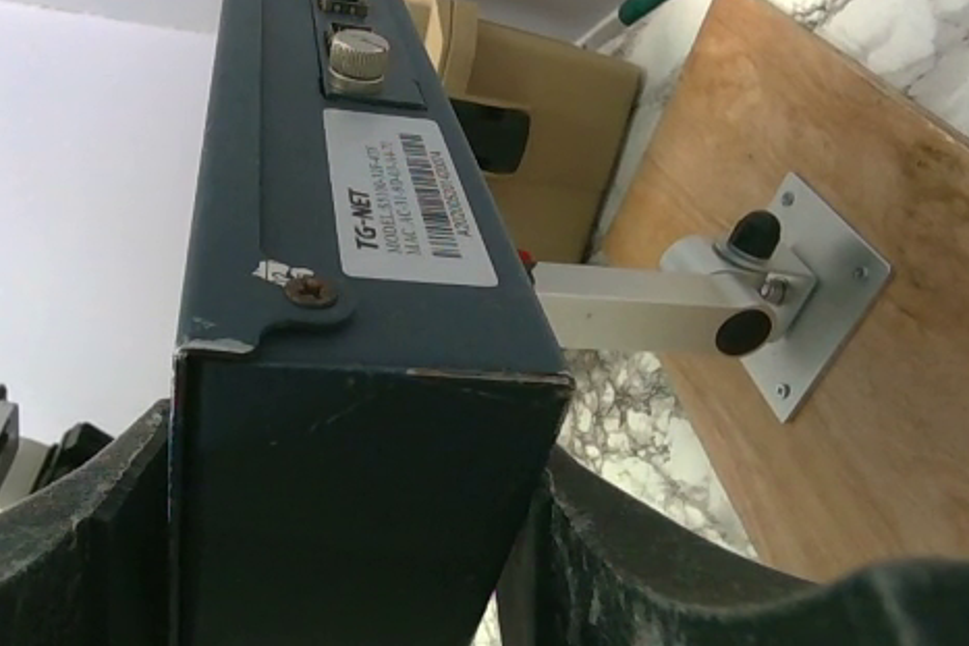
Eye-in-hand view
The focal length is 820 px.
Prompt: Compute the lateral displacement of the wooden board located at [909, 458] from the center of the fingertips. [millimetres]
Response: 234 millimetres right.

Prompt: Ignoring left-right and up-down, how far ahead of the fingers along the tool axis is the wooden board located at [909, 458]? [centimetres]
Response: ~9.2 centimetres.

